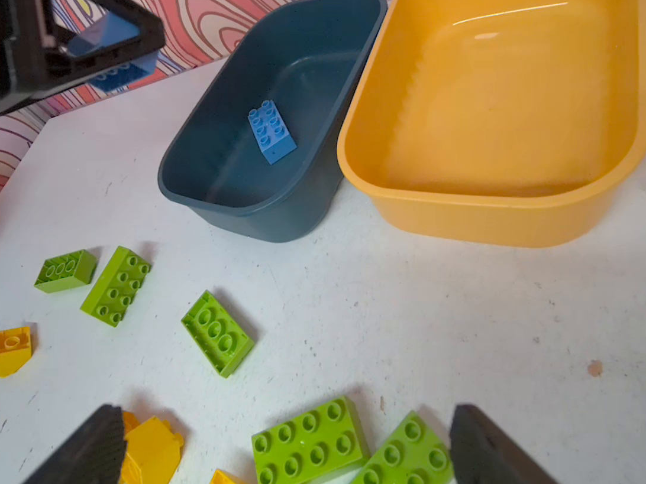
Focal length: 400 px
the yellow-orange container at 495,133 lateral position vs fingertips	6.4 inches to the right
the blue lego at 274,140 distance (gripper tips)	12.1 inches
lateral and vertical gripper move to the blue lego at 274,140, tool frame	0.1 inches to the left, then 1.5 inches down
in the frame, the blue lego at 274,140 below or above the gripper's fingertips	above
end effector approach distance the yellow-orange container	8.7 inches
